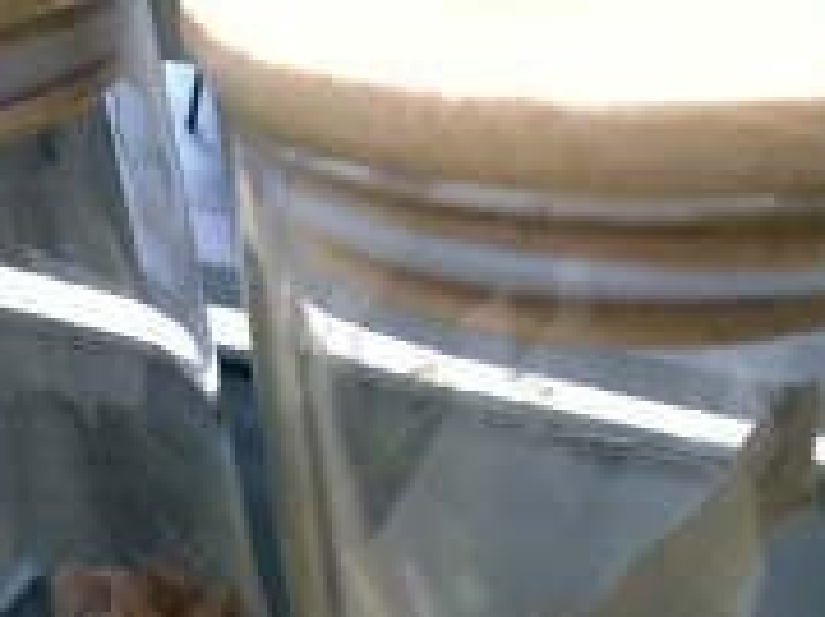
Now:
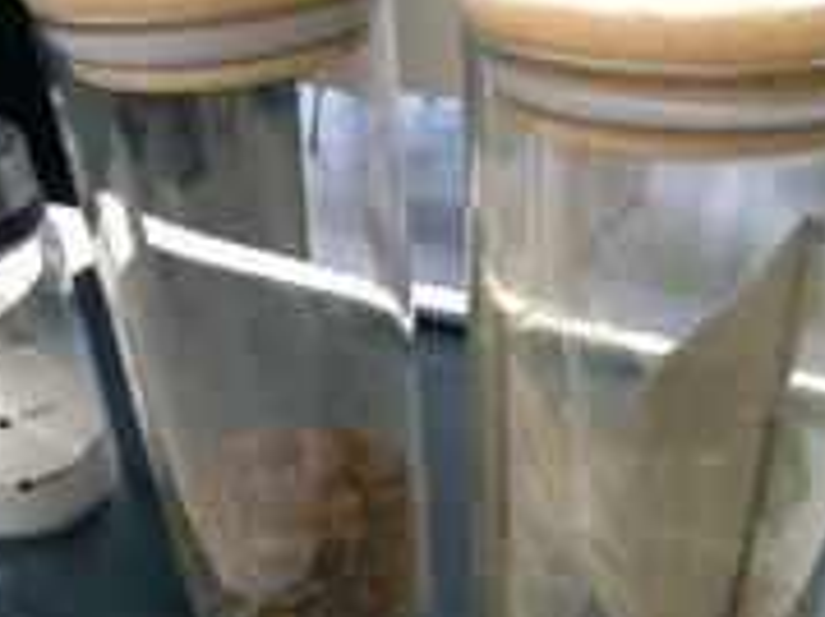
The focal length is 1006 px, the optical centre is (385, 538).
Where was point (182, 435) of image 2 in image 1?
out of view
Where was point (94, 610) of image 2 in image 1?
out of view
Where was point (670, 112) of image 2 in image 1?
[585, 274]
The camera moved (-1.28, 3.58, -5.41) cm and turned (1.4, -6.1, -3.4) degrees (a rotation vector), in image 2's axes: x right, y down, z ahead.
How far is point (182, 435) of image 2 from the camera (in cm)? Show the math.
Same point in image 1: out of view, so can't triangulate
Estimated depth: about 21.2 cm
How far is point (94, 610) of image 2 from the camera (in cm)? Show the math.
Same point in image 1: out of view, so can't triangulate
Estimated depth: about 27.5 cm
